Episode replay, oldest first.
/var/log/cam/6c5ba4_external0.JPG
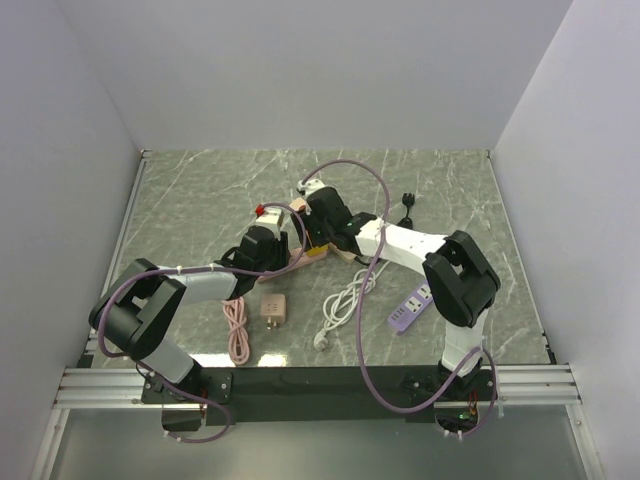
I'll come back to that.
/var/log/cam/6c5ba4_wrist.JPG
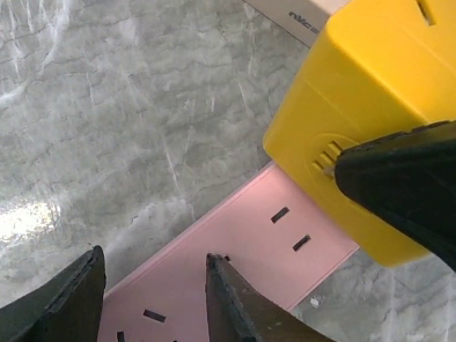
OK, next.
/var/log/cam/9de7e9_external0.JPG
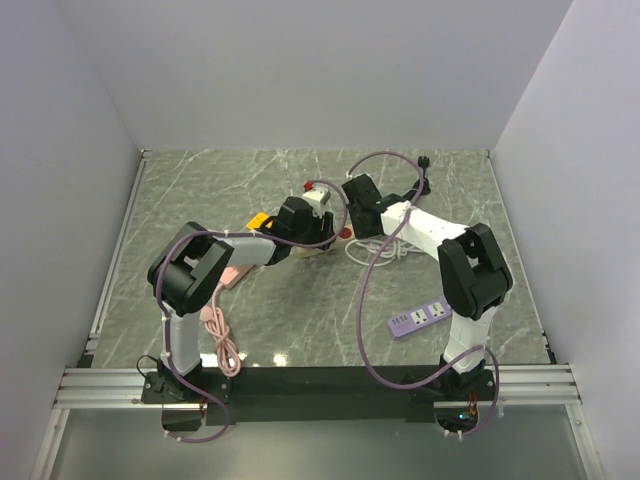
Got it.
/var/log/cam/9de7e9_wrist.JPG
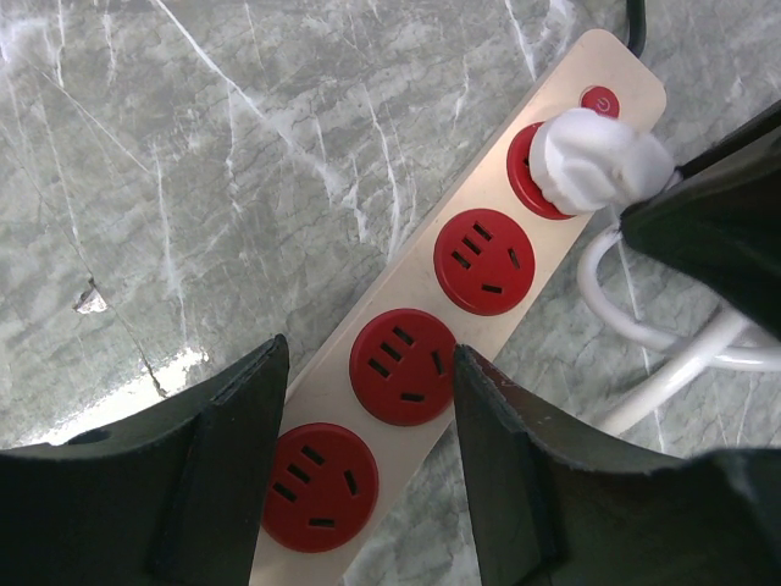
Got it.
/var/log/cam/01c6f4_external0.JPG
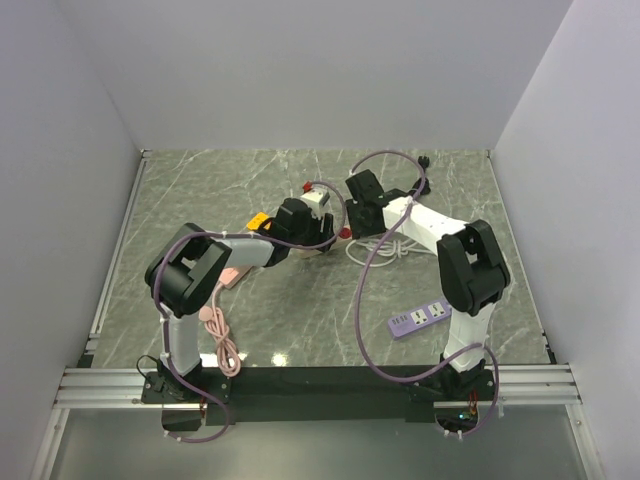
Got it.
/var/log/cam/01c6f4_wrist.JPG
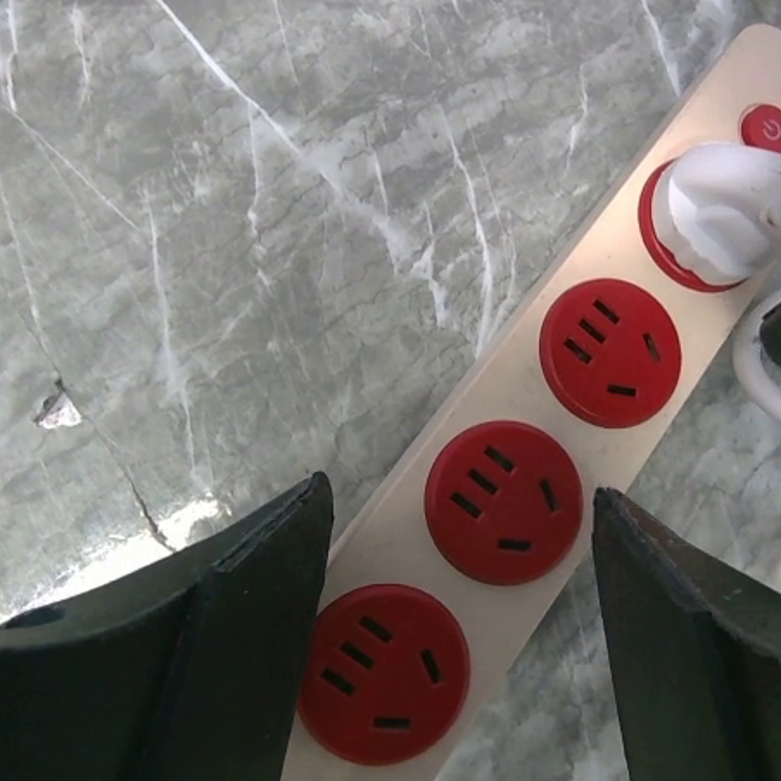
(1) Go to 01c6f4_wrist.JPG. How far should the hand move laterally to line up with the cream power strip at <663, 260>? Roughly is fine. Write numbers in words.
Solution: right five centimetres
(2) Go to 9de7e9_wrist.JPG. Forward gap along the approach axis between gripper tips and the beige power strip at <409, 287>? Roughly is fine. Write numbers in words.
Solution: two centimetres
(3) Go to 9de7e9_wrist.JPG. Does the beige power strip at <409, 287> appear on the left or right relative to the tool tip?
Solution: right
